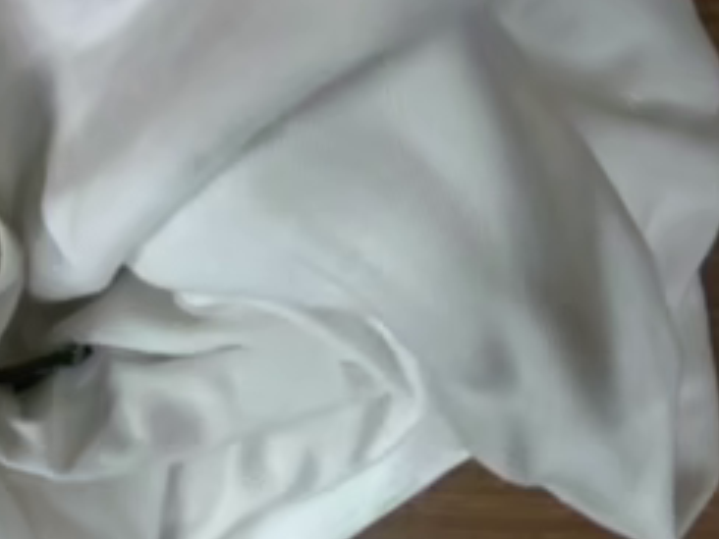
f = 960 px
Measured from the camera, the spot at (x=296, y=463) is 7.3 in away.
Between the spot at (x=673, y=63) and the spot at (x=310, y=472), the one closer to the camera is the spot at (x=673, y=63).
The 3D distance between the spot at (x=296, y=463) and the spot at (x=614, y=113) comes to 3.5 in.
From the viewpoint of this photo, the spot at (x=190, y=390) is 7.1 in away.
Seen from the camera, the spot at (x=564, y=60) lies at a depth of 6.0 in.
